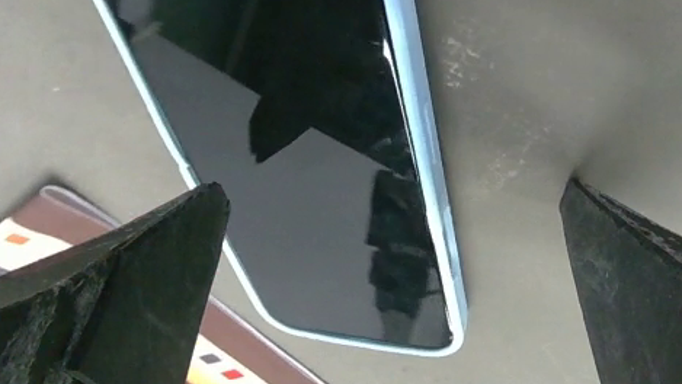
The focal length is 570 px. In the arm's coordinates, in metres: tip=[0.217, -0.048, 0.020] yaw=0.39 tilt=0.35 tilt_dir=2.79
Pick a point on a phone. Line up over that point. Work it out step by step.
Phone: pixel (258, 13)
Going straight down, the gripper lands at: (395, 190)
Offset right in the picture ≈ -0.030 m
Offset up in the picture ≈ 0.047 m
Picture right, in the arm's axes = (cos(yaw), sin(yaw)) = (cos(0.39), sin(0.39)) = (0.925, 0.380)
Picture up, in the arm's axes = (-sin(yaw), cos(yaw)) = (-0.380, 0.925)
Move = offset right × picture right + offset up × picture up = -0.030 × (0.925, 0.380) + 0.047 × (-0.380, 0.925) = (-0.046, 0.032) m
New position = tip + move = (0.217, -0.048) + (-0.046, 0.032) = (0.171, -0.016) m
Distance to move = √((-0.046)² + 0.032²) = 0.056 m
Lined up to begin with (within 0.02 m)? 0.056 ≥ 0.02, so no
